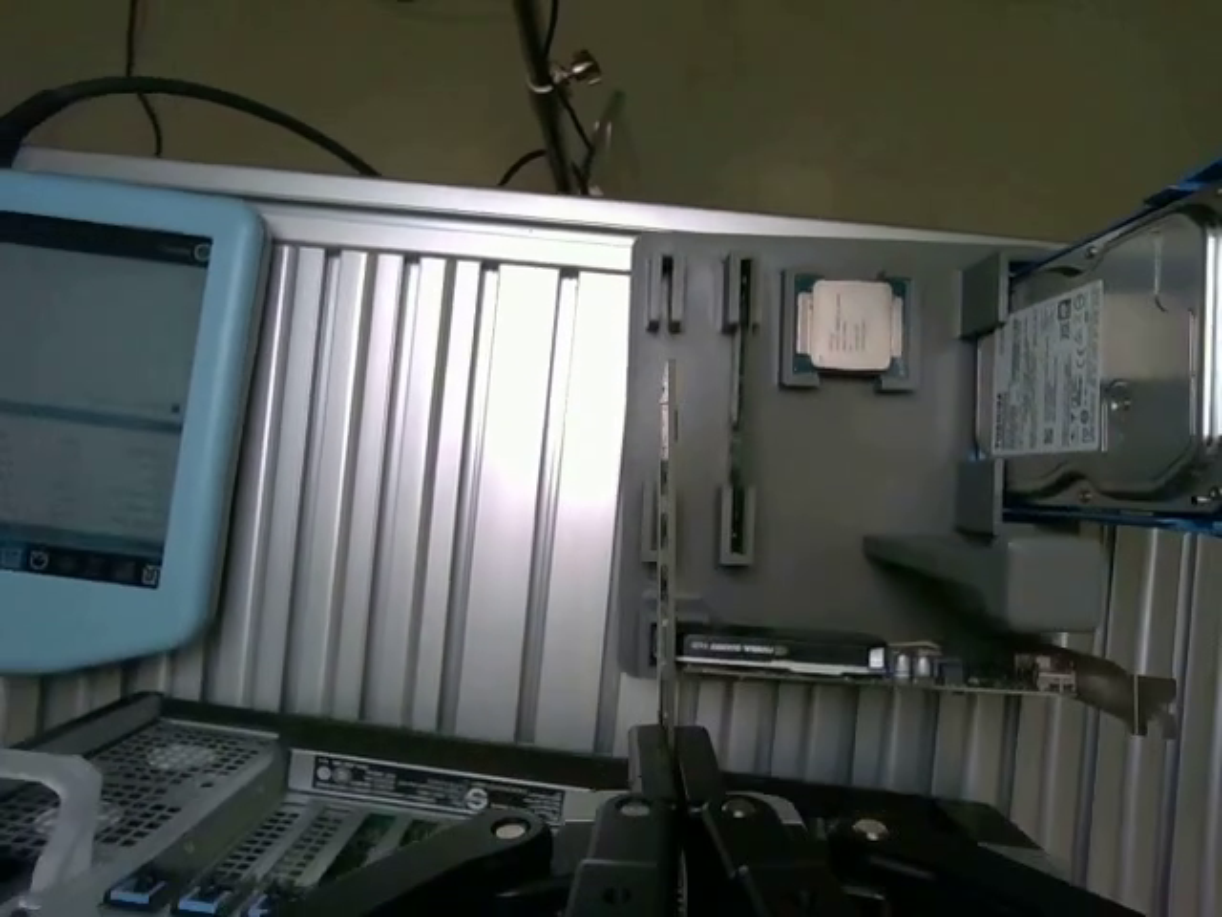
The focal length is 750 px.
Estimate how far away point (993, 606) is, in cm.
23.5
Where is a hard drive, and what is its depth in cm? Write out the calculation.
Position in the image: (1100, 371)
Opposite edges: (1098, 237), (1098, 518)
Size in pixels = 518 - 237 = 281 px
True size ≈ 10.5 cm
Depth = focal length · true size / size in pixels = 750 · 10.5 / 281 = 28.0 cm
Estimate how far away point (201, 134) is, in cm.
122.9
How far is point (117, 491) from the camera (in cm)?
34.3
